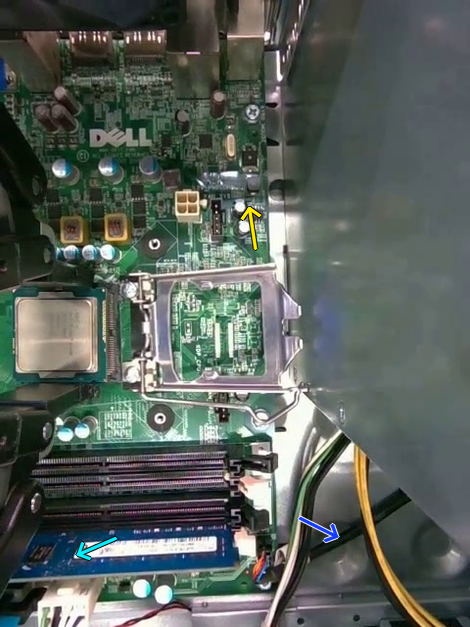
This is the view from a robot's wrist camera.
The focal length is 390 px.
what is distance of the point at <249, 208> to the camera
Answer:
16.8 cm.
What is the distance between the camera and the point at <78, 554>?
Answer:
14.4 cm.
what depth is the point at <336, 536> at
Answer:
18.0 cm.
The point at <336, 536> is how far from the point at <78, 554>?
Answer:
11.3 cm.
